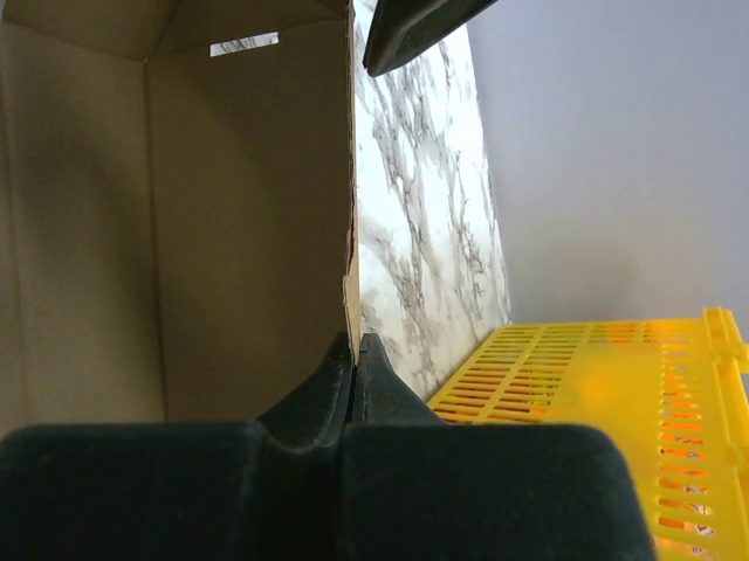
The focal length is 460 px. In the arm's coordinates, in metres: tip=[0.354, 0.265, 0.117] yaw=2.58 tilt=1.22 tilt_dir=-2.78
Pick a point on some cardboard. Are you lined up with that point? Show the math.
Cardboard: pixel (180, 275)
Spot straight below the gripper: (298, 338)
Offset right in the picture ~ -0.009 m
Offset up in the picture ~ 0.022 m
Picture right, in the arm's axes = (cos(yaw), sin(yaw)) = (cos(2.58), sin(2.58)) = (-0.846, 0.533)
Picture up, in the arm's axes = (-sin(yaw), cos(yaw)) = (-0.533, -0.846)
Move = offset right * picture right + offset up * picture up = -0.009 * (-0.846, 0.533) + 0.022 * (-0.533, -0.846) = (-0.004, -0.023) m
New position = tip + move = (0.354, 0.265) + (-0.004, -0.023) = (0.350, 0.242) m
Length of the move = sqrt((-0.004)**2 + (-0.023)**2) = 0.023 m
Lined up (within 0.02 m)? 0.023 >= 0.02, so no
